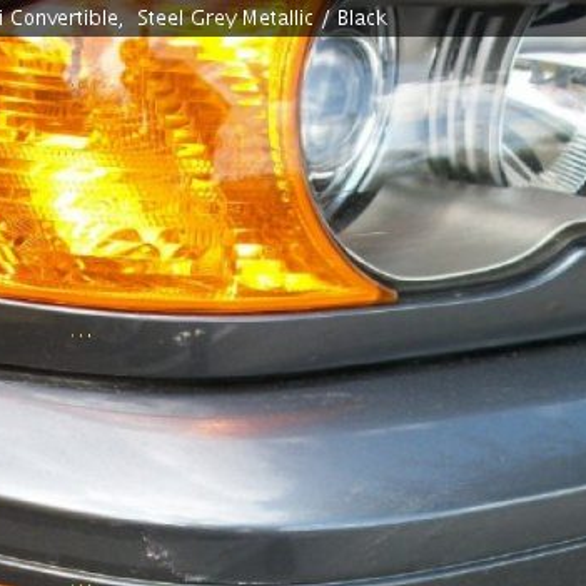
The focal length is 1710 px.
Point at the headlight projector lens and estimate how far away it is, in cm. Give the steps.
Pixel: (344, 111)
Endpoints: (328, 214), (359, 32)
Size in the image = √((359 − 328)² + (214 − 32)²) = 185 px
True size ≈ 8.6 cm
Depth = focal length × true size ÷ size in the image = 1710 × 8.6 ÷ 185 = 79.5 cm
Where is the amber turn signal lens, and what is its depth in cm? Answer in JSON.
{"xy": [114, 177], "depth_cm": 74.7}
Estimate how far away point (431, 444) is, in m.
0.78
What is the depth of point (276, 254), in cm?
76.9
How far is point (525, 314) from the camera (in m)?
0.82
